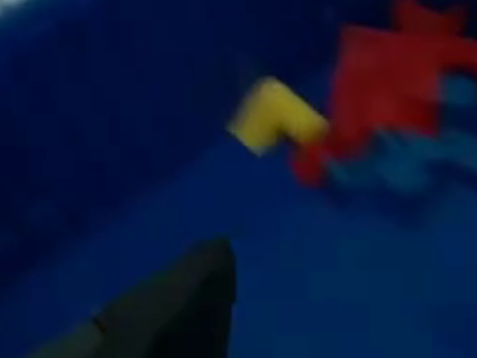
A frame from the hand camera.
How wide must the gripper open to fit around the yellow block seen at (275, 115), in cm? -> Around 5.9 cm, I'd say.
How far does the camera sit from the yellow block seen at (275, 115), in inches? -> 21.0 in, roughly.
